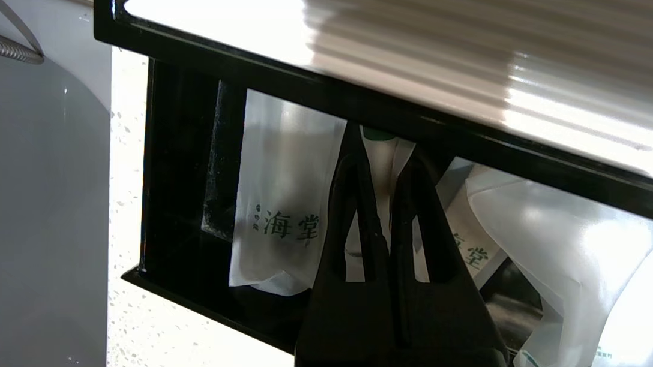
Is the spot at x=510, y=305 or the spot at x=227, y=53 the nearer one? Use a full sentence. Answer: Weighing the spot at x=510, y=305 against the spot at x=227, y=53 for camera distance, the nearer is the spot at x=227, y=53.
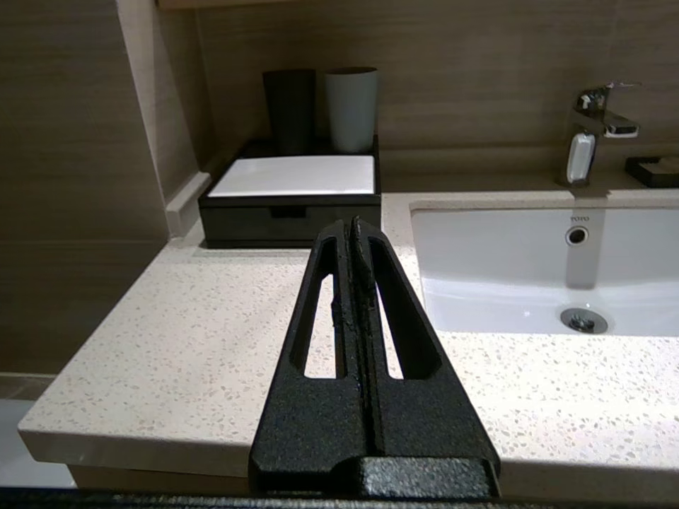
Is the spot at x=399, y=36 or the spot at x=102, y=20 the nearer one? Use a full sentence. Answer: Weighing the spot at x=399, y=36 against the spot at x=102, y=20 for camera distance, the nearer is the spot at x=102, y=20.
